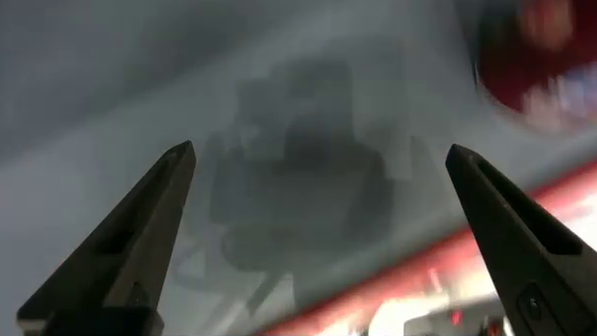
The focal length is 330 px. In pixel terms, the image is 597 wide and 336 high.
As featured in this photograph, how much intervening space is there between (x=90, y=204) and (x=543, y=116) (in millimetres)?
227

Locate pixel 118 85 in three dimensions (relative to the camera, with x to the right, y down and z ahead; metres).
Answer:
(-0.101, -0.047, 0.183)

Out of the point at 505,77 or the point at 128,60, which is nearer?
the point at 505,77

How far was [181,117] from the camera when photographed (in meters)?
0.176

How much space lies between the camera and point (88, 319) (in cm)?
6.2

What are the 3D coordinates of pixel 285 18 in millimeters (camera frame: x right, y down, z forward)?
(-7, -83, 181)

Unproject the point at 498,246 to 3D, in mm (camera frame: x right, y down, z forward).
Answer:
(58, 23, 93)

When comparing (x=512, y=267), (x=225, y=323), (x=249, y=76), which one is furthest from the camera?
(x=249, y=76)

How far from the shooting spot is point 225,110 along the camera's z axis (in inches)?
6.85

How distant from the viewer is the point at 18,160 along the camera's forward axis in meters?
0.180

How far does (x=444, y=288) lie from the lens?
6.01 inches

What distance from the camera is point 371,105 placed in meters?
0.167

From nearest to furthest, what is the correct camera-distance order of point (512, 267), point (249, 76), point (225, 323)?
point (512, 267) < point (225, 323) < point (249, 76)

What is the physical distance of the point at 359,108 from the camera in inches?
6.59

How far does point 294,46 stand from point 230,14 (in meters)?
0.043

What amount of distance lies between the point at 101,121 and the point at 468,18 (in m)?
0.207

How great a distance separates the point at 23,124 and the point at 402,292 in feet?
0.735

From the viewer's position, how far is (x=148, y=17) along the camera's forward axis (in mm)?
189

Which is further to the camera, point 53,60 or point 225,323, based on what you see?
point 53,60

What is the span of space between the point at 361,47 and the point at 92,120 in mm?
153

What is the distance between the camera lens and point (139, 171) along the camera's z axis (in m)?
0.172

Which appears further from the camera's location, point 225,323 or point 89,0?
point 89,0

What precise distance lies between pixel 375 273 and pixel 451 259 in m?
0.037
